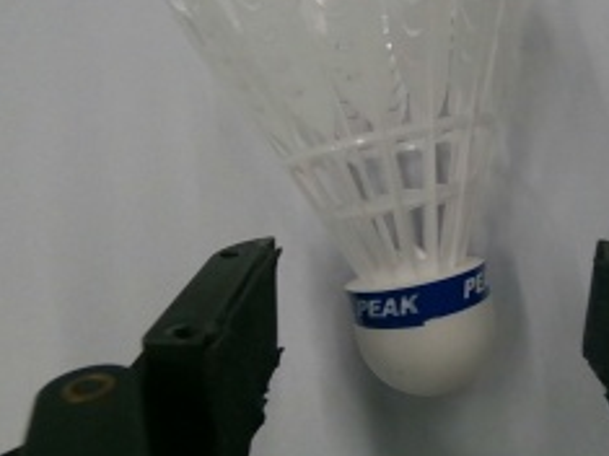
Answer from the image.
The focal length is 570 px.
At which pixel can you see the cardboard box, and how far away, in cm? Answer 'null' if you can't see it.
null
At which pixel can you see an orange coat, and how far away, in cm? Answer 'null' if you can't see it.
null
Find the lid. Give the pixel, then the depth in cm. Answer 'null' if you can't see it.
null
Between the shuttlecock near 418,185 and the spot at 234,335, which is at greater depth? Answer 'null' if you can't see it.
shuttlecock near 418,185
